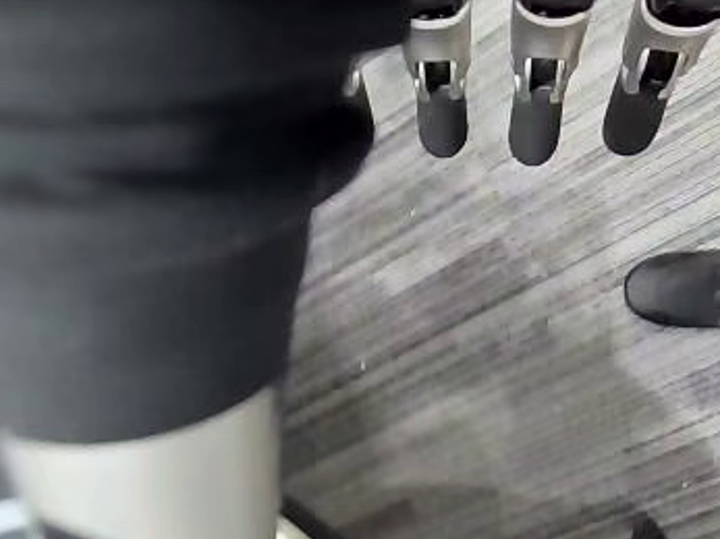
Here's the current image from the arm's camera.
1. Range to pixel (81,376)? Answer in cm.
Around 7.0 cm.
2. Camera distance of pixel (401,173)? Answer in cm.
It's 67.7 cm away.
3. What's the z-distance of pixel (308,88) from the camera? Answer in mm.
The camera is 59 mm from pixel (308,88).
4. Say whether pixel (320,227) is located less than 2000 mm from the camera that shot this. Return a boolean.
True
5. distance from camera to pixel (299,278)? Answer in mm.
It's about 78 mm away.
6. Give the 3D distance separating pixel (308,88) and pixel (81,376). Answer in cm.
Close to 3.9 cm.
